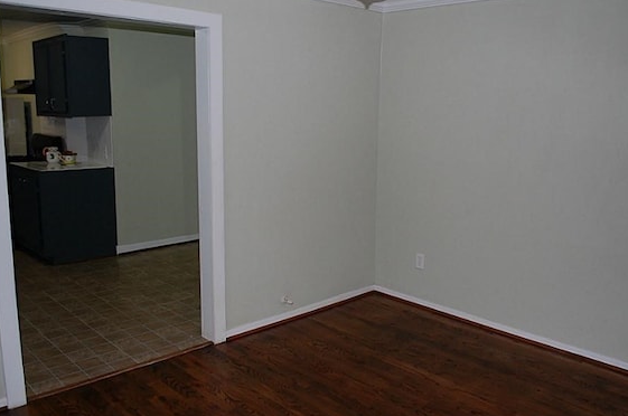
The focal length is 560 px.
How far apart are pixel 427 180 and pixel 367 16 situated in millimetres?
1370

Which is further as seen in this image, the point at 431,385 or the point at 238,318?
the point at 238,318

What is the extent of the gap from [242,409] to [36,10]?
7.67ft

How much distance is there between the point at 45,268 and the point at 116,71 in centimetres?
209

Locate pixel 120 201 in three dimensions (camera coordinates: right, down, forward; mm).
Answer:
(-2030, -64, 5926)

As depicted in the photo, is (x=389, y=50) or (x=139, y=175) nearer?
(x=389, y=50)

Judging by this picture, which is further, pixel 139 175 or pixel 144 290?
pixel 139 175

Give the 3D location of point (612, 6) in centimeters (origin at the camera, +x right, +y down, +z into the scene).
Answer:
(177, -119, 328)

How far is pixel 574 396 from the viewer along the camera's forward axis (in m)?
3.14

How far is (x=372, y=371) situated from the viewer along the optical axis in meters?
3.43

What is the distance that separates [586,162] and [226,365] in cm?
258

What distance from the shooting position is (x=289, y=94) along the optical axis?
3972 mm

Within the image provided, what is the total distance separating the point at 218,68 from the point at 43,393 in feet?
6.99

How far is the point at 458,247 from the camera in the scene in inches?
166

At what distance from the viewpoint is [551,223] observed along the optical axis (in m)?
3.68

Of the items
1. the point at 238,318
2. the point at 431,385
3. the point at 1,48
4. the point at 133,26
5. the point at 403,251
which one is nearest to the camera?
the point at 431,385

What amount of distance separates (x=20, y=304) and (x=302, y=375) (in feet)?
8.12

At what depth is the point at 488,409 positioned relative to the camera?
118 inches

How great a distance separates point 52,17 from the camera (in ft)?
18.9

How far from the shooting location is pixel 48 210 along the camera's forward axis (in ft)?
17.9

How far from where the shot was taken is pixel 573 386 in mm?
3256

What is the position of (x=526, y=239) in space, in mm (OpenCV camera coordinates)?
(1471, 221, 3830)

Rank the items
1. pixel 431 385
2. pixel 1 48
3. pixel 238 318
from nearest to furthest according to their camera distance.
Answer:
pixel 431 385, pixel 238 318, pixel 1 48
